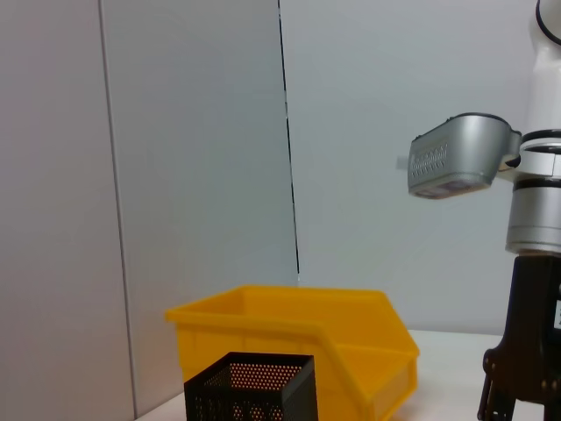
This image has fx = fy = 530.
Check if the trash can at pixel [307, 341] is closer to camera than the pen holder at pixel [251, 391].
No.
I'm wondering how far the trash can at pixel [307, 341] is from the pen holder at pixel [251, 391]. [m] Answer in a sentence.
The distance is about 0.130 meters.
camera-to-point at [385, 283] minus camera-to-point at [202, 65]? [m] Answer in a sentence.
The gap is 0.156 meters.
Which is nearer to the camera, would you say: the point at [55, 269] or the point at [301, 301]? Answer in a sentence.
The point at [55, 269] is the nearer one.
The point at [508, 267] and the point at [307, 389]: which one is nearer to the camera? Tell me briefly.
The point at [307, 389].
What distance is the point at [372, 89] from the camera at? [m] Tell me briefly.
0.854 meters.
